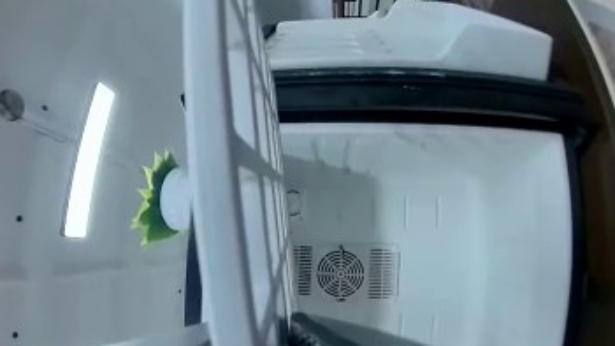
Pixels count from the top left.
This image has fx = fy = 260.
- Jaw opening for the round vent?
- 0.082 m
